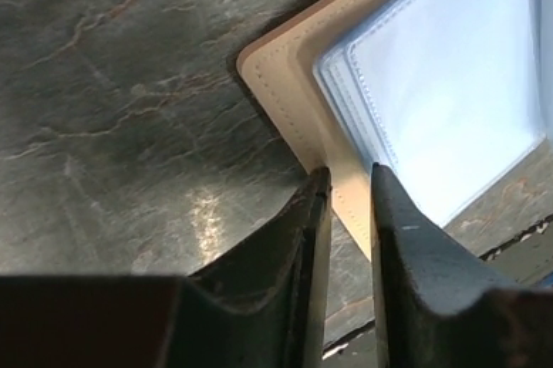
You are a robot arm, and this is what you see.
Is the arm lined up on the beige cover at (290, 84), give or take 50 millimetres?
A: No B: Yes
B: Yes
